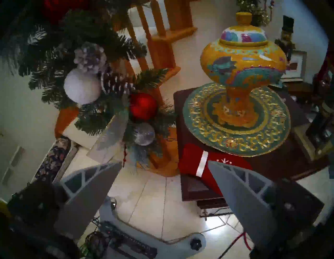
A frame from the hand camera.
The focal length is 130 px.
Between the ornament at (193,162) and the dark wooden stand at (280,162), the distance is 16.4 cm.
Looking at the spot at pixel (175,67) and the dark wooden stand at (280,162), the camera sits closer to the dark wooden stand at (280,162).
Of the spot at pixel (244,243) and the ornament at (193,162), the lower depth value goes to the ornament at (193,162).
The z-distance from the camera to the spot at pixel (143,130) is 41.8 cm.
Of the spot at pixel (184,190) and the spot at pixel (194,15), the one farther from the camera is the spot at pixel (194,15).
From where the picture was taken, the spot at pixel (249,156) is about 22.4 cm away.
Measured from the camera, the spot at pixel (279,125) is 23.9 cm away.
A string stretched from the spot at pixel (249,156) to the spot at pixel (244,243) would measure 73.9 cm.
